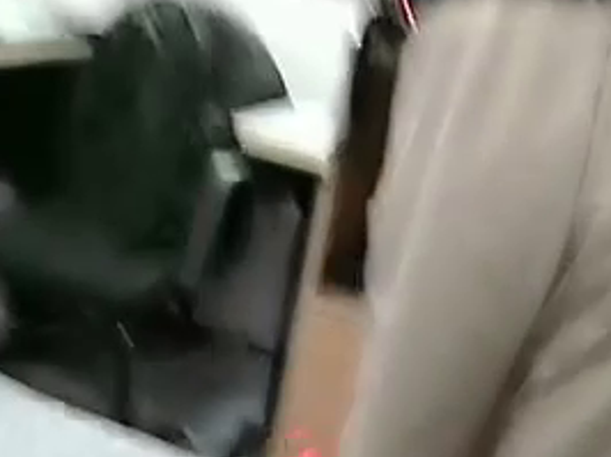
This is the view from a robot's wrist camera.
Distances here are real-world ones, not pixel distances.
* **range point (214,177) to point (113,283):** 0.8 feet
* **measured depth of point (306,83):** 6.9 feet
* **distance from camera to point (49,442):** 2.2 feet
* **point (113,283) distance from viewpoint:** 5.8 feet
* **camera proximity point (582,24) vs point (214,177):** point (582,24)
